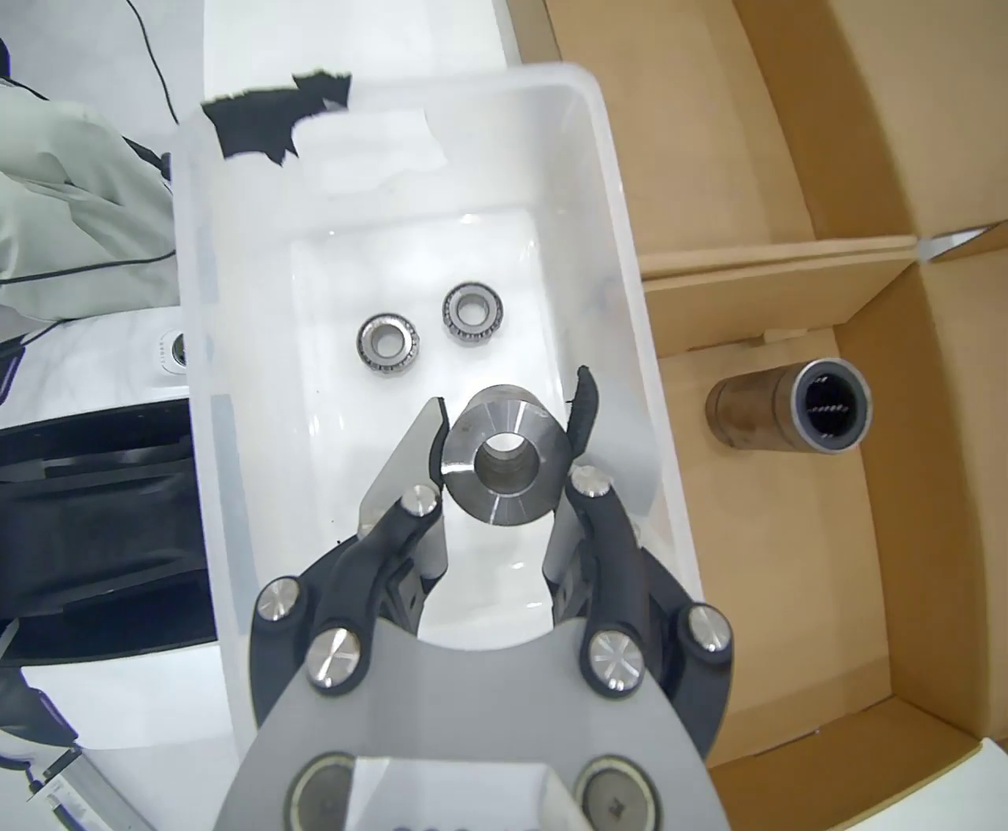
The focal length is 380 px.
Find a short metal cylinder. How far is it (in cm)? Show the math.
Position in the image: (817, 405)
Endpoints: (781, 367), (797, 451)
Size in pixels = √((797 - 781)² + (451 - 367)²) = 86 px
Actual size ≈ 4.6 cm
Distance = focal length · actual size / size in pixels = 380 · 4.6 / 86 = 20.3 cm
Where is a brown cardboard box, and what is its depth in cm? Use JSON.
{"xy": [789, 145], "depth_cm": 27.0}
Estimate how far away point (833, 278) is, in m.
0.205
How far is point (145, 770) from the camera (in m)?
0.414
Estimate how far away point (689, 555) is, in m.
0.156
